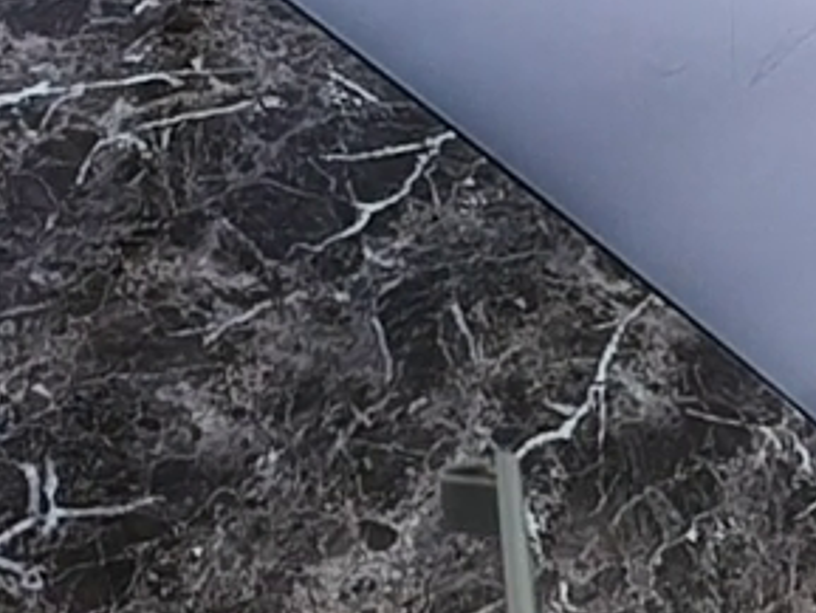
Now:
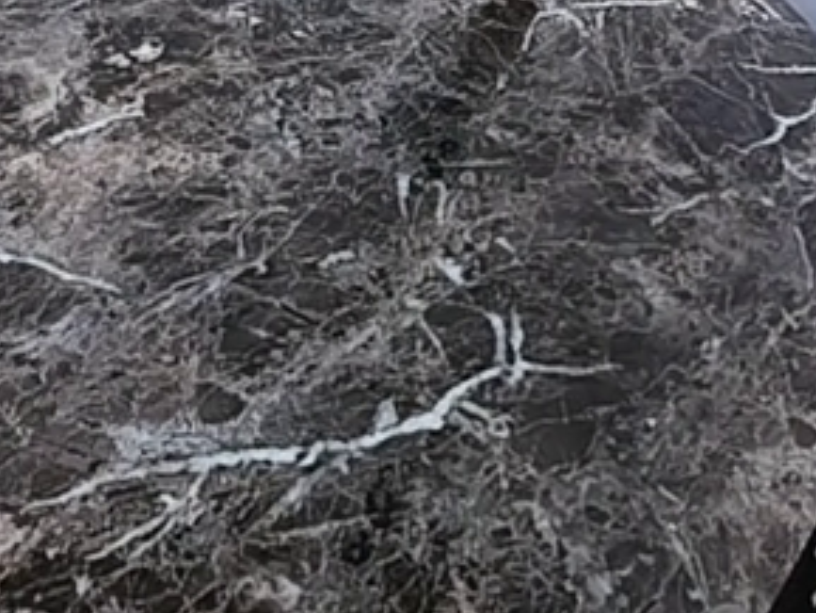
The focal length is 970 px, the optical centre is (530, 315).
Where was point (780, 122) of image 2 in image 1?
[364, 210]
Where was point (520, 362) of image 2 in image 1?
[55, 510]
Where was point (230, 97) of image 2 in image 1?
out of view
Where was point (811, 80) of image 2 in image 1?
[406, 159]
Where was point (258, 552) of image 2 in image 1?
out of view
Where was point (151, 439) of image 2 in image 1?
out of view
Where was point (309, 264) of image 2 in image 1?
out of view
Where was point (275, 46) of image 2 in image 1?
out of view
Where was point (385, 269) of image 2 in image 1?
out of view
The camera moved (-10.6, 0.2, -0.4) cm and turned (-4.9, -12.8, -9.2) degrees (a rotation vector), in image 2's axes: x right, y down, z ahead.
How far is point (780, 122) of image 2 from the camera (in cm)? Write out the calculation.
Match in image 1: (364, 210)
Lens distortion: too large to triangulate
Depth by eye ≈ 55.0 cm
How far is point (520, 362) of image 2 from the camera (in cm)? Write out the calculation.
Match in image 1: (55, 510)
Lens distortion: too large to triangulate
Depth by eye ≈ 37.3 cm
